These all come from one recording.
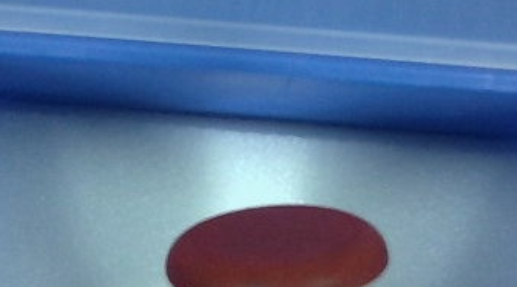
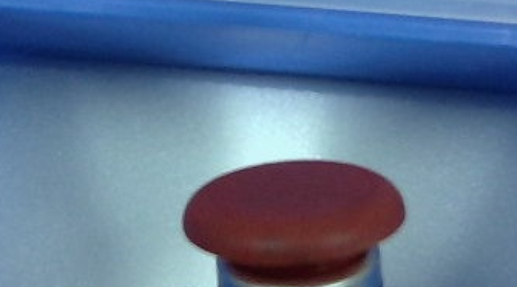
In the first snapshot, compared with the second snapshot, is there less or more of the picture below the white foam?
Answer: less
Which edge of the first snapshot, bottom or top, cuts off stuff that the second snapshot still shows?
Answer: bottom
